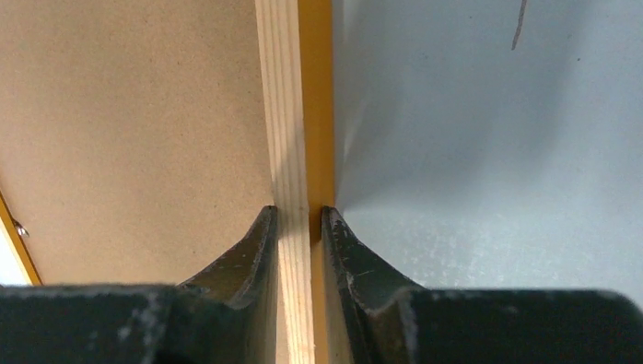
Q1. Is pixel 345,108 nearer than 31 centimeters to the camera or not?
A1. yep

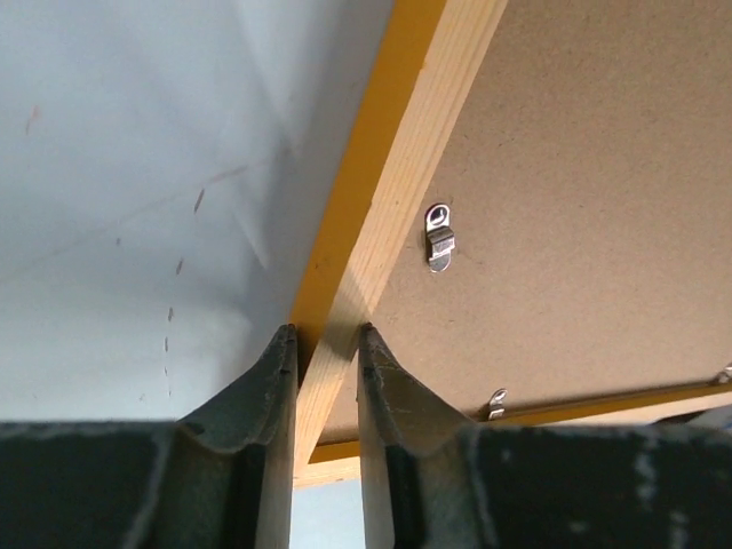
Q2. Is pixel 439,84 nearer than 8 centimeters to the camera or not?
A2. nope

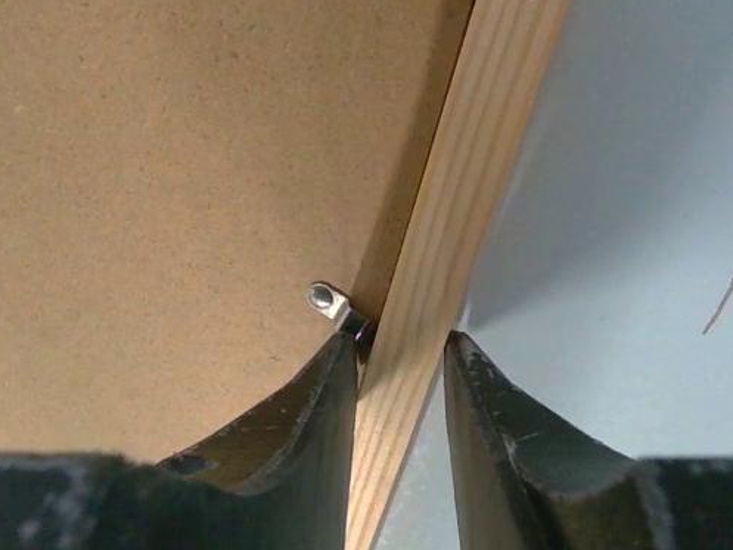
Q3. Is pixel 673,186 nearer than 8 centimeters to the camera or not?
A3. nope

